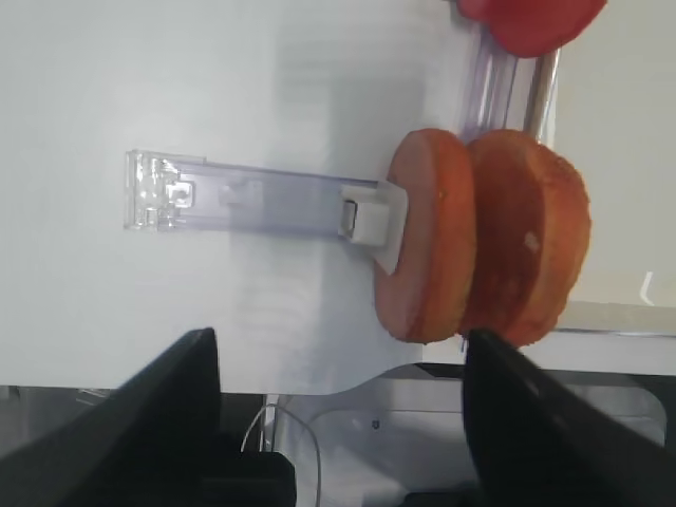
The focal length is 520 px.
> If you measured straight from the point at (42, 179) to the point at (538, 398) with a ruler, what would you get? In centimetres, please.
25.0 cm
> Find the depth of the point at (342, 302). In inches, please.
11.5 in
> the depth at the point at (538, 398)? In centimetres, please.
8.6 cm
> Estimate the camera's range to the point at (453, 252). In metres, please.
0.186 m
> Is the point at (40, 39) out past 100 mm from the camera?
yes
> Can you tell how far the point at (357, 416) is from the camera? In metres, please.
0.554 m
